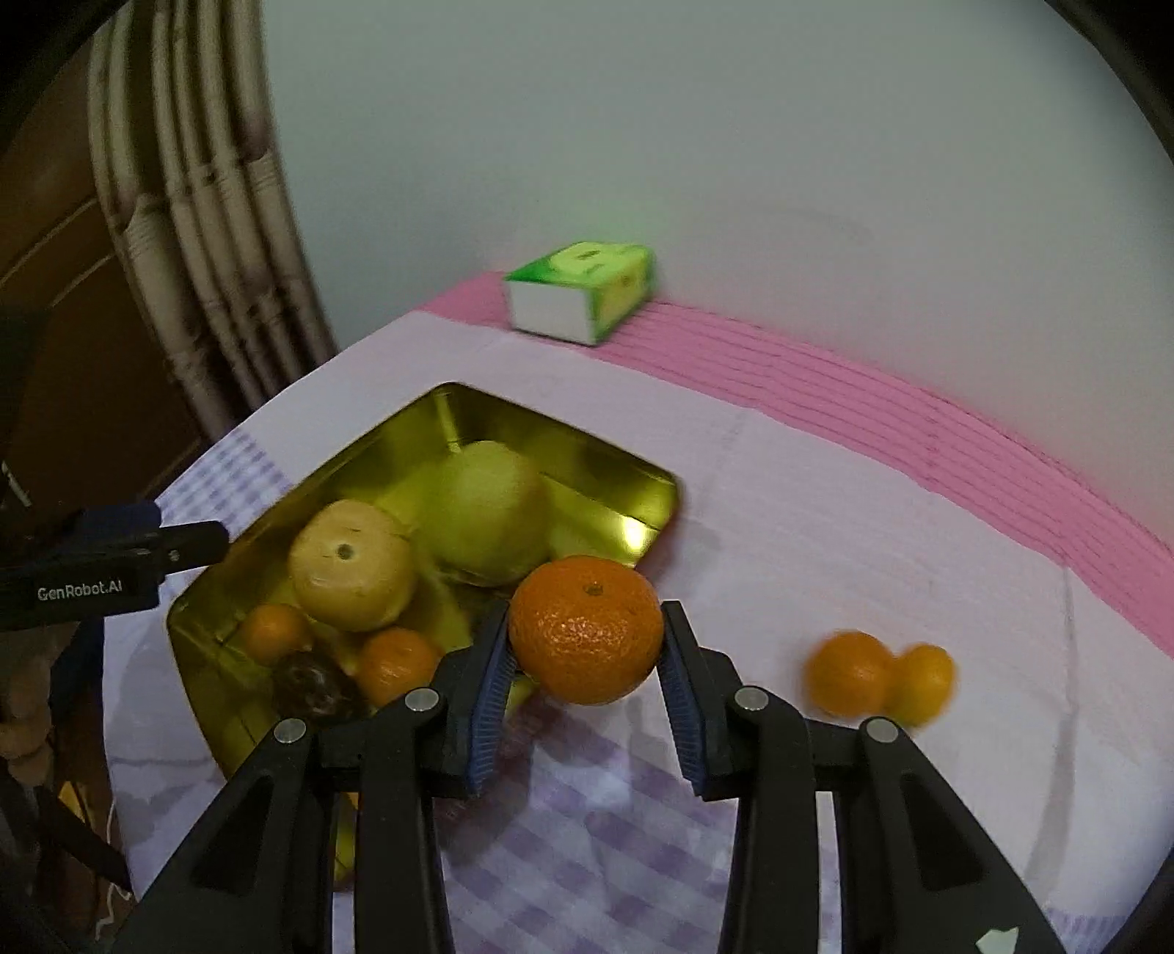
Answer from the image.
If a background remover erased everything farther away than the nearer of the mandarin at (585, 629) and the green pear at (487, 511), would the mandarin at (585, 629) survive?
yes
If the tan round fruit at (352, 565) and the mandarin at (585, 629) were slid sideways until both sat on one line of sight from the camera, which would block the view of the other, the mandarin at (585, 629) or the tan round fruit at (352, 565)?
the mandarin
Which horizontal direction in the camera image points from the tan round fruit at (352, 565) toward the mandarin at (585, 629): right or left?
right
